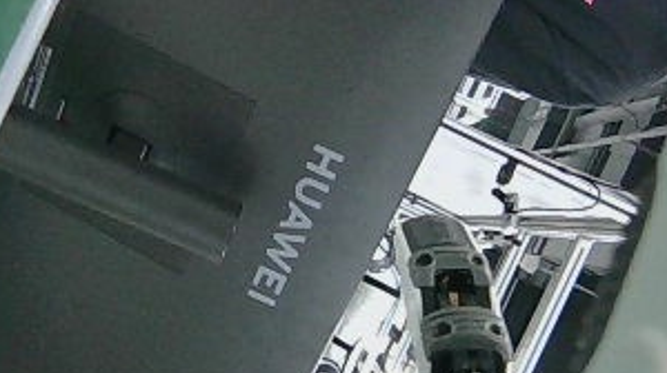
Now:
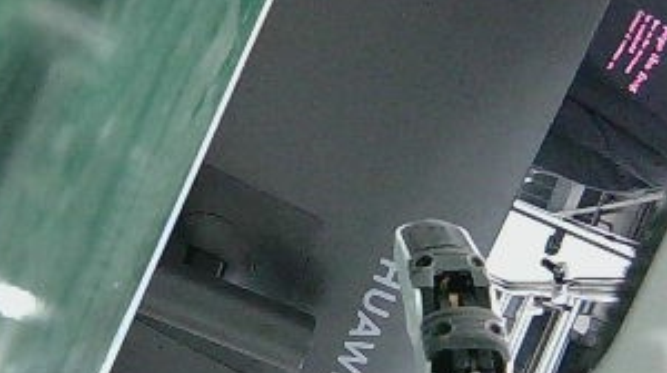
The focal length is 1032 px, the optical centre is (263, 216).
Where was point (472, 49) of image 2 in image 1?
out of view
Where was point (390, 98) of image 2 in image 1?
out of view
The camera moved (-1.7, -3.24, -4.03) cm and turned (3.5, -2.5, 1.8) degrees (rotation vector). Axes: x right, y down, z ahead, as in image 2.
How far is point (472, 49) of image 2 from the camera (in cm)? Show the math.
In image 1: out of view, so can't triangulate
Depth by eye ≈ 58.5 cm
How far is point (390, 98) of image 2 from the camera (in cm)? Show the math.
In image 1: out of view, so can't triangulate
Depth by eye ≈ 60.3 cm
